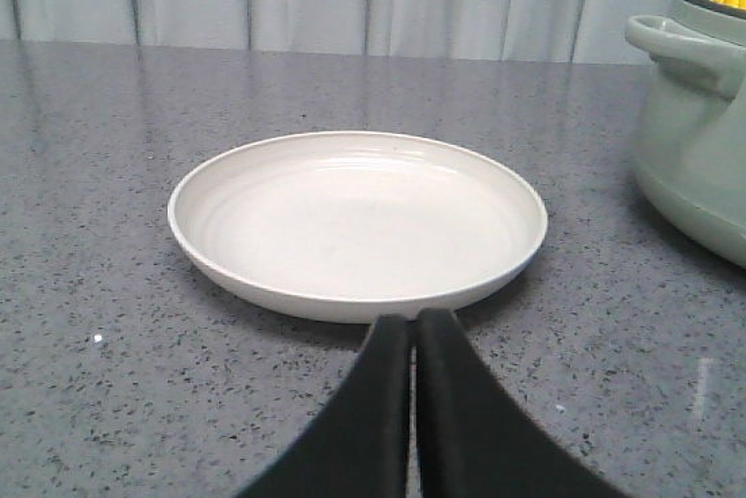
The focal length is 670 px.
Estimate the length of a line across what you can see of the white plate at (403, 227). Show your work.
Actual span ≈ 18.3 cm
Edges: (170, 227), (546, 227)
Span in pixels = 546 − 170 = 376 px
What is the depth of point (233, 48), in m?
0.752
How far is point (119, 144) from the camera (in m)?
0.482
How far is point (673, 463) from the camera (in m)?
0.241
